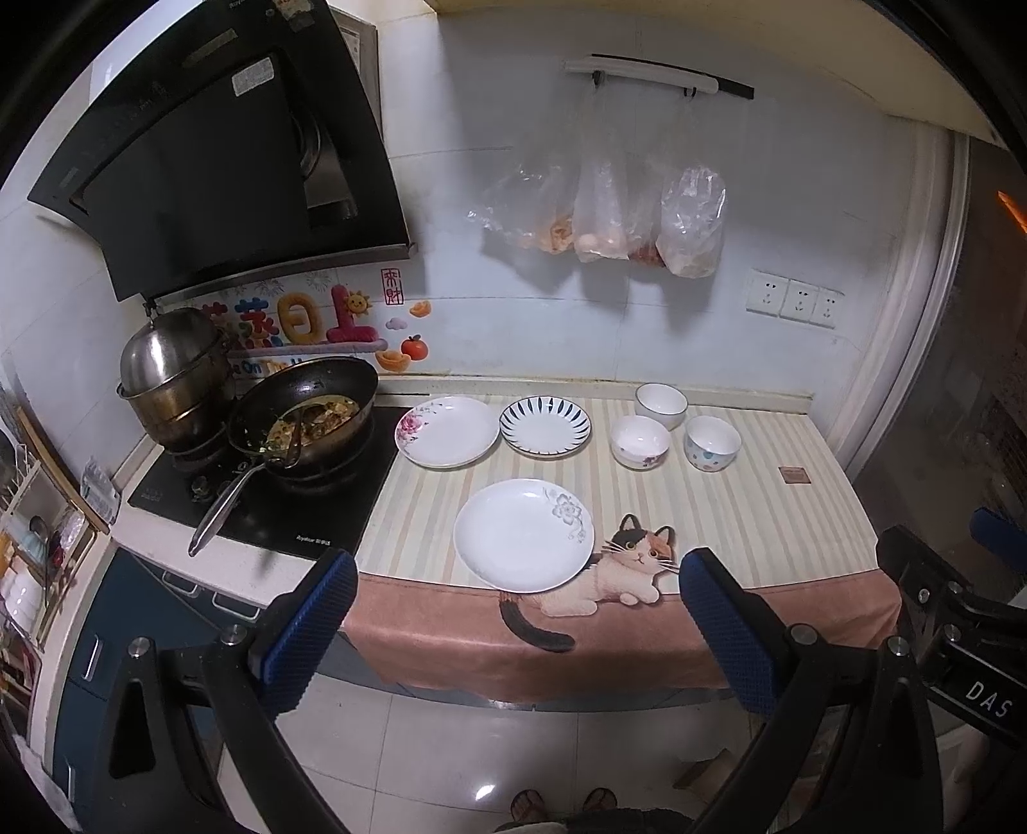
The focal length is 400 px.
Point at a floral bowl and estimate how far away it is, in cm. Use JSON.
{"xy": [640, 441], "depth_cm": 75.7}
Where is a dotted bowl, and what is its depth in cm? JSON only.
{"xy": [713, 444], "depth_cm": 74.5}
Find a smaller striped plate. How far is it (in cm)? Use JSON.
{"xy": [546, 425], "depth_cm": 80.8}
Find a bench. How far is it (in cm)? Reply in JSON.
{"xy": [758, 514], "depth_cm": 62.1}
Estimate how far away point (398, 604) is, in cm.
51.4
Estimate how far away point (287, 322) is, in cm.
74.7
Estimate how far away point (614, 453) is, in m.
0.73
